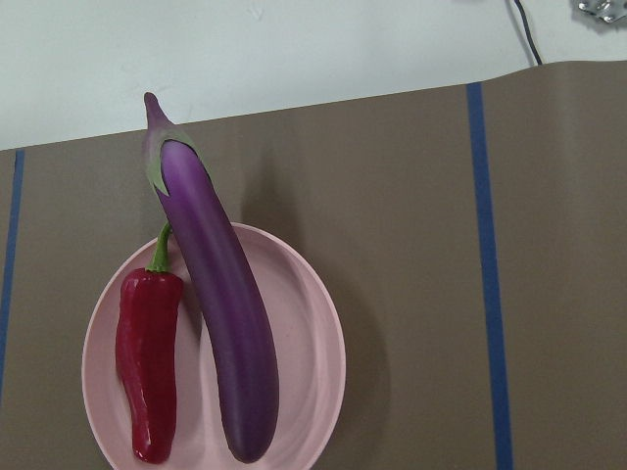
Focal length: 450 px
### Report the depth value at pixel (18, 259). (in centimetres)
About 41.1cm

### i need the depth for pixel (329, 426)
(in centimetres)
About 28.5cm

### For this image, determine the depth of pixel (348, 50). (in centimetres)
About 46.8cm

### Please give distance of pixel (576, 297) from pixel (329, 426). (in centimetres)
About 17.8cm

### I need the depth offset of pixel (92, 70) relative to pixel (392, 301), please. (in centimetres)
About 23.2cm

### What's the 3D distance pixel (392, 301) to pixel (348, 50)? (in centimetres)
About 28.0cm

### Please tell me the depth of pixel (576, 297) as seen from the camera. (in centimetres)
About 29.1cm

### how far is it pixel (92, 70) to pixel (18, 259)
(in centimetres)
About 26.5cm

